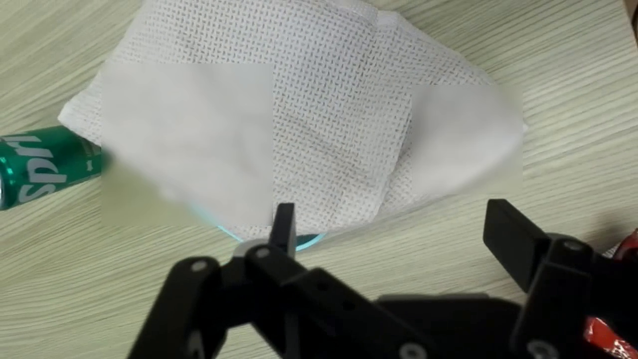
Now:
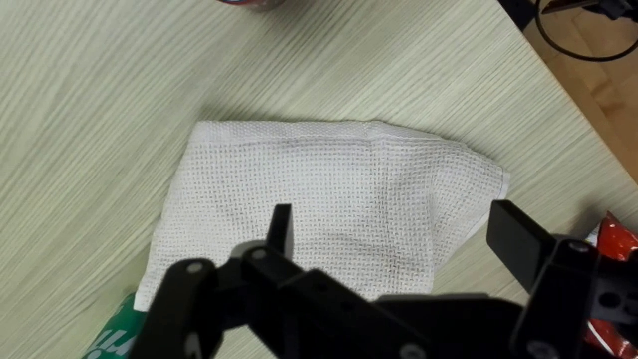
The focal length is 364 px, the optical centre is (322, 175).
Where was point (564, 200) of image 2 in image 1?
[586, 205]
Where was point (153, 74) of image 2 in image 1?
out of view
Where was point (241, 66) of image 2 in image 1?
out of view
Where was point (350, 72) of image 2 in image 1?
out of view
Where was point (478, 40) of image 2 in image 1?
out of view
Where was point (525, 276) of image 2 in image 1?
on the gripper
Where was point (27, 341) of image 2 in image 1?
out of view
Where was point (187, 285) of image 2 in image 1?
on the gripper
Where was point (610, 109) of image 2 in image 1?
out of view
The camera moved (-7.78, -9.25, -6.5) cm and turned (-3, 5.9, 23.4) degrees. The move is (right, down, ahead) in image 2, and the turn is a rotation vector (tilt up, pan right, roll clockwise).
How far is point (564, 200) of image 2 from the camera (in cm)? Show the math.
Same point in image 1: (586, 205)
Lens distortion: small
Corrected for the turn = (586, 205) rotated by (3, -5.9, -23.4) degrees = (522, 92)
Shift in y = 92 - 200 = -108 px
Pixels from centre = 92 - 175 = -83 px
Depth = (focal length * move down - pixels from centre * move ahead) / shift = (364 * (-9.25) - (-83) * (-6.5)) / (-108) = (-3367 - 539.5) / (-108) = -3906.5 / (-108) = 36.2 cm
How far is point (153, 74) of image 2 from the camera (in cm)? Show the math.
Same point in image 1: out of view, so can't triangulate
Estimated depth ~ 31.6 cm
